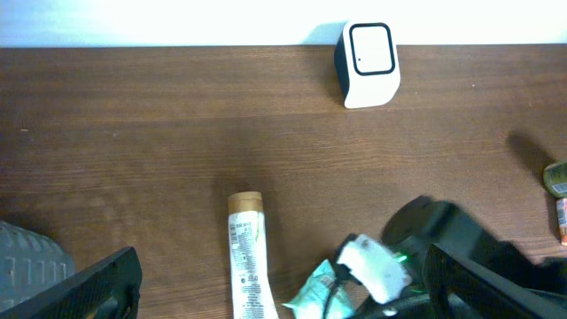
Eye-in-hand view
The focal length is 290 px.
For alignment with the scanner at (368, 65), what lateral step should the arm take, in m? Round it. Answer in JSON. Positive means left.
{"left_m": -0.13}
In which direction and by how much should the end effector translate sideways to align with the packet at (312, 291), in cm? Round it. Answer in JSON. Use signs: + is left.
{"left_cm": -3}
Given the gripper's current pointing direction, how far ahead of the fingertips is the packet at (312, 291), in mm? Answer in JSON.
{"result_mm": 180}
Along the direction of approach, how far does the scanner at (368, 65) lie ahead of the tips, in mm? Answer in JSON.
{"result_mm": 408}
